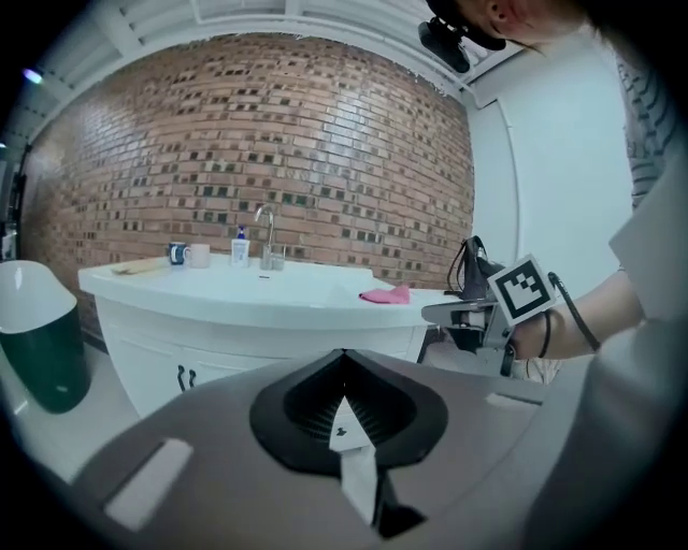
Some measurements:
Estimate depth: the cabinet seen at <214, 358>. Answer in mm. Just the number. 285
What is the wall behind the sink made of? The wall is made of brick.
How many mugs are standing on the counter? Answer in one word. Two
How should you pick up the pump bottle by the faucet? Grip its body, keeping it upright.
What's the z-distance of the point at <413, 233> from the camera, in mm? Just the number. 925
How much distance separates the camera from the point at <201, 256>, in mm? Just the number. 553
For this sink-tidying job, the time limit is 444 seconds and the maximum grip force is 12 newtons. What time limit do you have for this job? 444 seconds
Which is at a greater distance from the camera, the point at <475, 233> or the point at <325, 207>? point at <475, 233>
